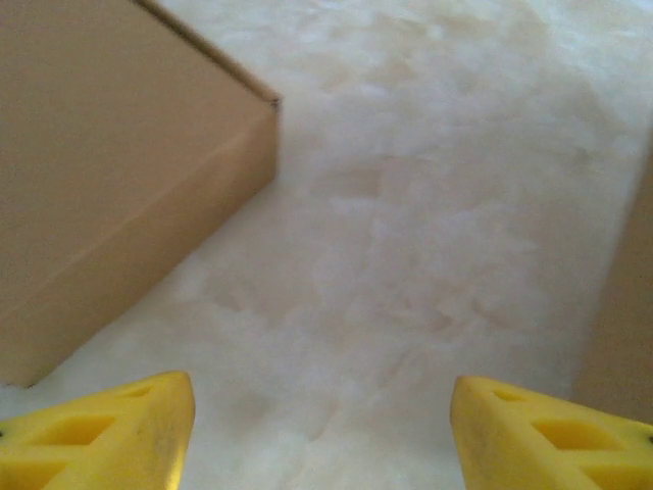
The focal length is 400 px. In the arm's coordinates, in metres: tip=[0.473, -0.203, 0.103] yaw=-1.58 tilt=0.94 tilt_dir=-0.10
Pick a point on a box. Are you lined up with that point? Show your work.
Box: pixel (139, 137)
Going straight down, the gripper lands at: (297, 422)
Gap right in the image ≈ -0.070 m
Gap up in the image ≈ 0.098 m
Image right, in the arm's axes = (cos(yaw), sin(yaw)) = (cos(-1.58), sin(-1.58)) = (-0.009, -1.000)
Image up, in the arm's axes = (-sin(yaw), cos(yaw)) = (1.000, -0.009)
Move = gap right · image right + gap up · image up = -0.070 · (-0.009, -1.000) + 0.098 · (1.000, -0.009) = (0.099, 0.069) m
Goal = tip + move = (0.473, -0.203) + (0.099, 0.069) = (0.572, -0.134) m
Length of the move = √(0.099² + 0.069²) = 0.121 m
Lined up (within 0.02 m)? 0.121 ≥ 0.02, so no
